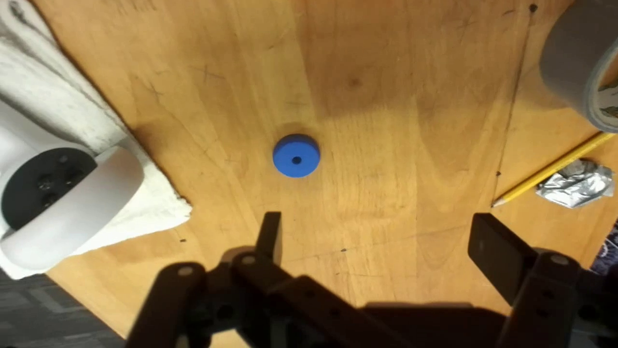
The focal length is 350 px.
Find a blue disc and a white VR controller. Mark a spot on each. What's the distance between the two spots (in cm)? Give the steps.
Blue disc: pixel (297, 150), depth ≈ 27.2 cm
White VR controller: pixel (95, 180), depth ≈ 20.2 cm
Gap across the image ≈ 11.5 cm
Depth gap = 27.2 − 20.2 = 7.0 cm
Straight-line distance = √(gap across the image² + depth gap²) = √(11.5² + 7.0²) = 13.5 cm
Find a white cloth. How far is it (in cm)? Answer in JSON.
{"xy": [46, 88], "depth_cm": 22.1}
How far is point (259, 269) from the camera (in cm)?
11.0
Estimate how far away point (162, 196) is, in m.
0.29
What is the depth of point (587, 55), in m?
0.21
